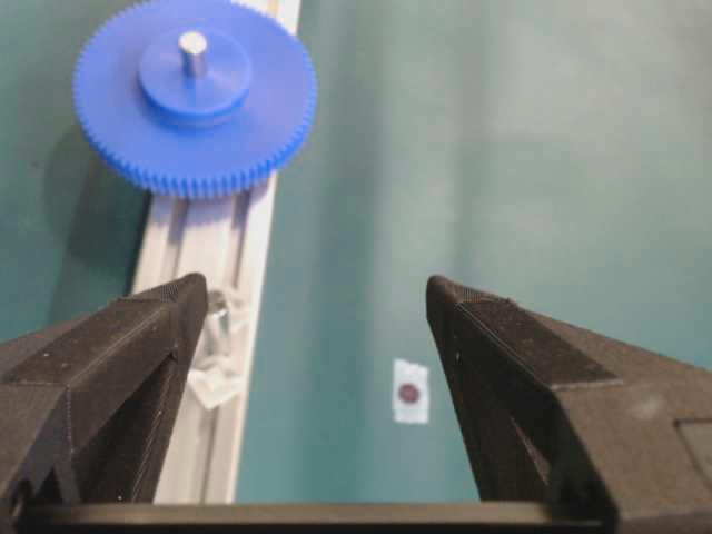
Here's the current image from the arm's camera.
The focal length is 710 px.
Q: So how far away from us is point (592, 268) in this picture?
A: Close to 39.6 centimetres.
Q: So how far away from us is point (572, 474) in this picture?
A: Close to 9.6 centimetres.
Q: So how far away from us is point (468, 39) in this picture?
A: Close to 47.0 centimetres.
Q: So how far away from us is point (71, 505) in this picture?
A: Close to 9.2 centimetres.
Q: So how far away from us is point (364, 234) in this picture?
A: Close to 39.0 centimetres.
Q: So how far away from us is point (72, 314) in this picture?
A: Close to 34.3 centimetres.
